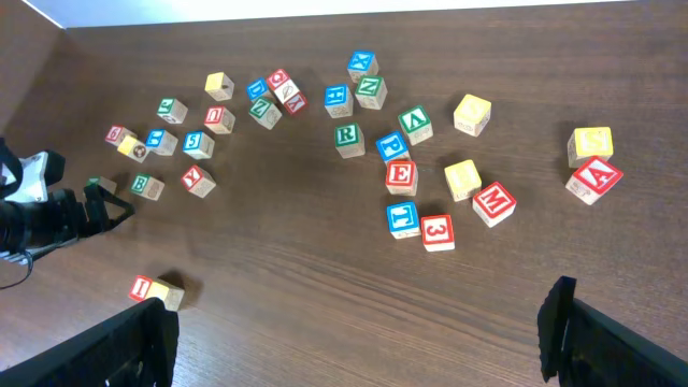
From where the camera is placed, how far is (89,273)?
53.4cm

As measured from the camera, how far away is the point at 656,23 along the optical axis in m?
0.392

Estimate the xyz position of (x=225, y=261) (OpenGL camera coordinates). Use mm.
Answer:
(-153, -92, -462)

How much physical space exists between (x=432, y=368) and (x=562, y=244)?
0.581 feet

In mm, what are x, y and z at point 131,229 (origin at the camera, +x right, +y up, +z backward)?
(-325, -58, -539)

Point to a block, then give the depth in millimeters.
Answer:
(593, 177), 326 millimeters

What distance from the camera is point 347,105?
0.460 m

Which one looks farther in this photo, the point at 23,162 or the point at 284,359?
the point at 23,162

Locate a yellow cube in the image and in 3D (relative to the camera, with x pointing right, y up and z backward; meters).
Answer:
[591,142], at (0.246, 0.049, -0.339)

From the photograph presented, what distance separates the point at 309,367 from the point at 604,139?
1.252ft

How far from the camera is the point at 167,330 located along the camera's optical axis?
0.084 metres

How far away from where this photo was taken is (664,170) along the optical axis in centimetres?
33.8

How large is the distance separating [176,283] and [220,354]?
121mm

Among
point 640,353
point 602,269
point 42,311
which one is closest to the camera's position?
point 640,353

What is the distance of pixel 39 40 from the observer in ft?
2.724

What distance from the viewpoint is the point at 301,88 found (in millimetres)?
531

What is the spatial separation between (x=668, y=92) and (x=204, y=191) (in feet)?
1.876

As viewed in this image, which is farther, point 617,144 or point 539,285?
point 617,144

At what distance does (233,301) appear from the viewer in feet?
1.434
